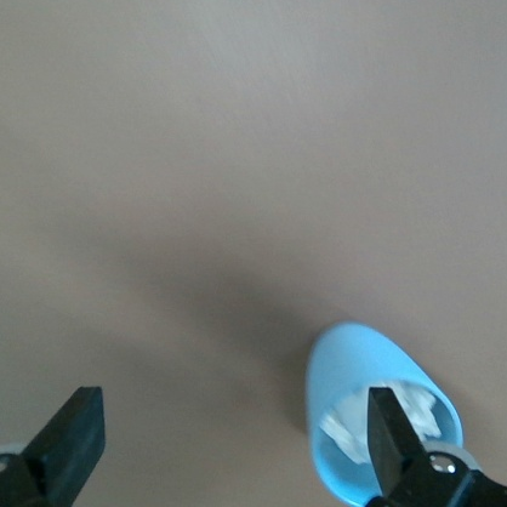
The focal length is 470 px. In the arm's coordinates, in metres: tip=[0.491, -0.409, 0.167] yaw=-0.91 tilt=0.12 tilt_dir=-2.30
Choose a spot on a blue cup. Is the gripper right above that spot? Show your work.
Blue cup: at (354, 358)
Spot straight below the gripper: (245, 262)
Gap right in the picture ≈ 0.064 m
Gap up in the picture ≈ -0.042 m
Picture right, in the arm's axes = (cos(yaw), sin(yaw)) = (cos(-0.91), sin(-0.91)) = (0.614, -0.790)
Picture up, in the arm's axes = (-sin(yaw), cos(yaw)) = (0.790, 0.614)
Move = gap right * picture right + gap up * picture up = 0.064 * (0.614, -0.790) + (-0.042) * (0.790, 0.614) = (0.006, -0.076) m
New position = tip + move = (0.491, -0.409) + (0.006, -0.076) = (0.497, -0.485) m
Length of the move = sqrt(0.006^2 + (-0.076)^2) = 0.076 m
Lined up (within 0.02 m)? 0.076 >= 0.02, so no
